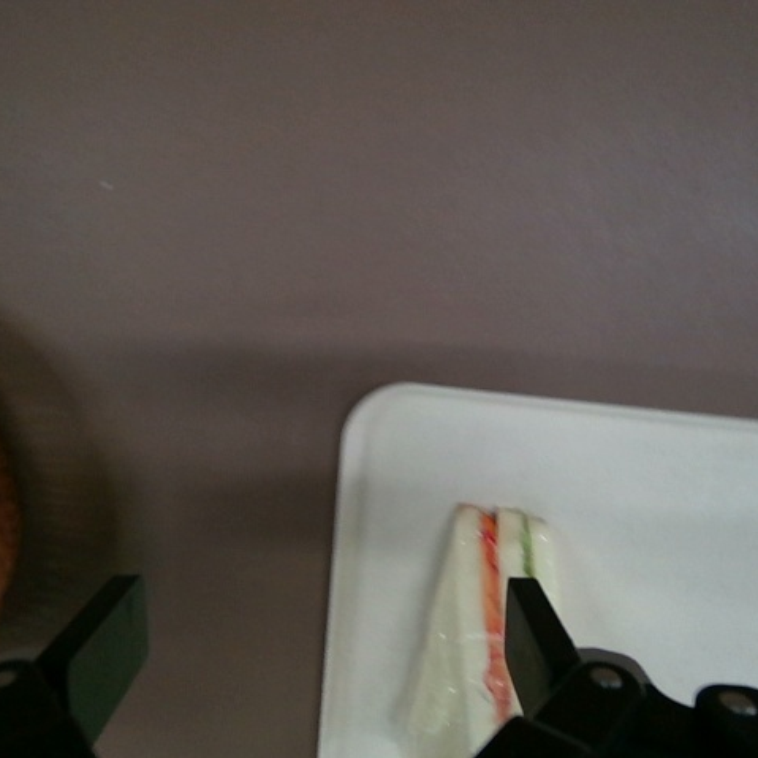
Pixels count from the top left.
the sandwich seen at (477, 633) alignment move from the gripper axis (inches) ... 3 right, then 4 down
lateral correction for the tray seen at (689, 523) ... right
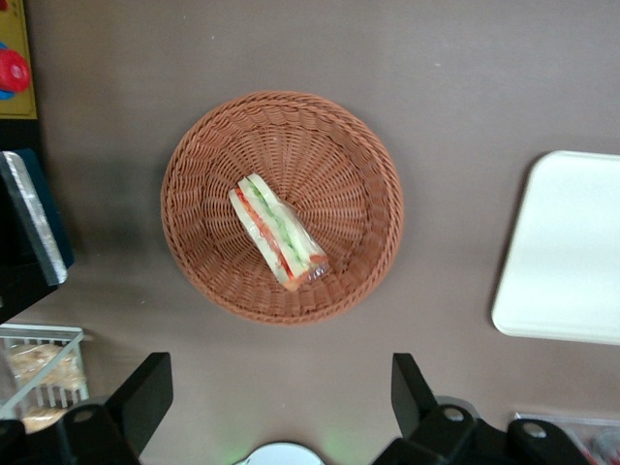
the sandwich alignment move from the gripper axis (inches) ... 1 left, then 0 up
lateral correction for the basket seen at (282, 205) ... left
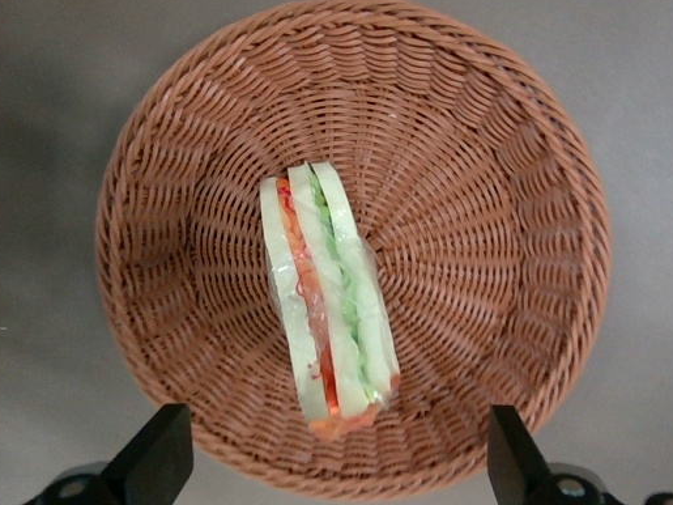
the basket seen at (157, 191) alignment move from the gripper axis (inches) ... 5 left, then 2 up
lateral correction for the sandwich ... left
